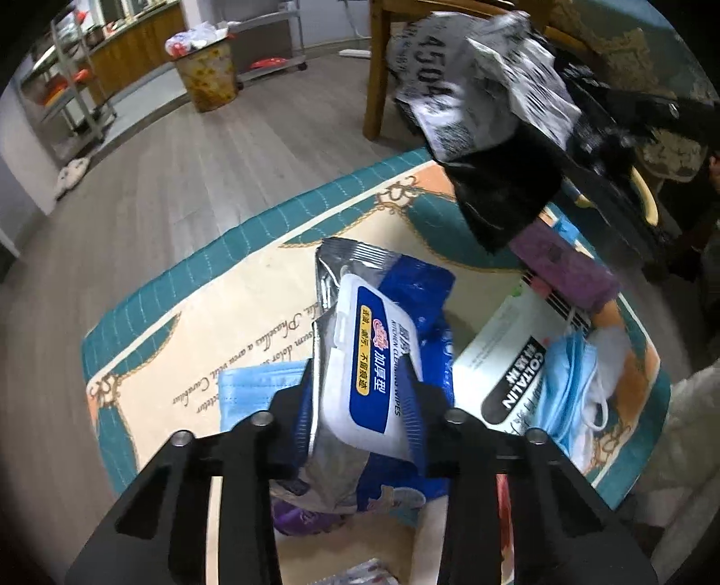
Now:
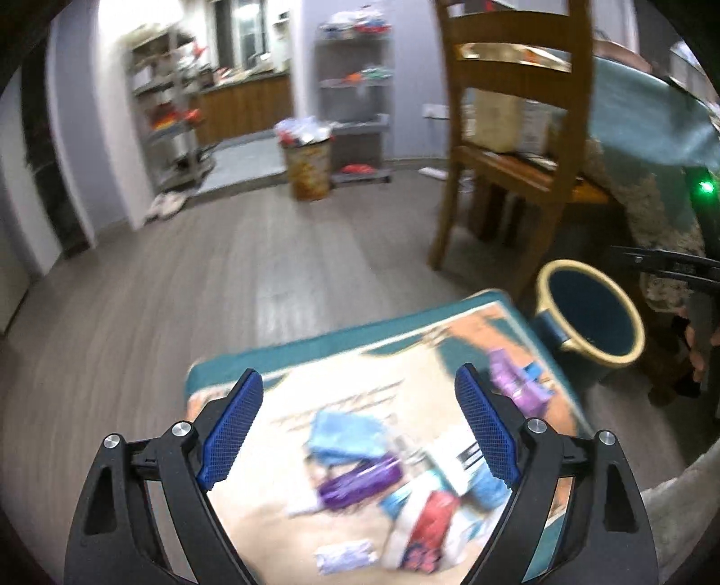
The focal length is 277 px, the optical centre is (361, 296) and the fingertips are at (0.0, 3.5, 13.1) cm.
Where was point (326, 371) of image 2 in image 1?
[236, 290]
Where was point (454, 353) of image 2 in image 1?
[434, 216]
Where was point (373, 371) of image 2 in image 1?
[309, 268]
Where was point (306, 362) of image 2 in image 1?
[205, 285]
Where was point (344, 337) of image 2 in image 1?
[252, 229]
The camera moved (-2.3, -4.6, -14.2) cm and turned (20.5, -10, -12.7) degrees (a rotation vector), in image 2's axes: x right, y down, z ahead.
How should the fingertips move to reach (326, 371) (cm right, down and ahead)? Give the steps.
Match in image 1: (236, 290)
Lens distortion: too large to triangulate
Estimated depth: about 34.6 cm
Right of the camera: about -4.5 cm
Down from the camera: about 9.7 cm
From the fingertips = (right, down, depth) - fingertips = (-4.5, 9.7, 34.6) - (0.0, 3.5, 13.1) = (-4.5, 6.2, 21.5) cm
Between the fingers? no
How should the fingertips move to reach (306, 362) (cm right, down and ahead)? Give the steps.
Match in image 1: (205, 285)
Lens distortion: too large to triangulate
Estimated depth: about 35.5 cm
Right of the camera: about -7.2 cm
Down from the camera: about 8.7 cm
From the fingertips = (right, down, depth) - fingertips = (-7.2, 8.7, 35.5) - (0.0, 3.5, 13.1) = (-7.2, 5.2, 22.4) cm
Between the fingers? no
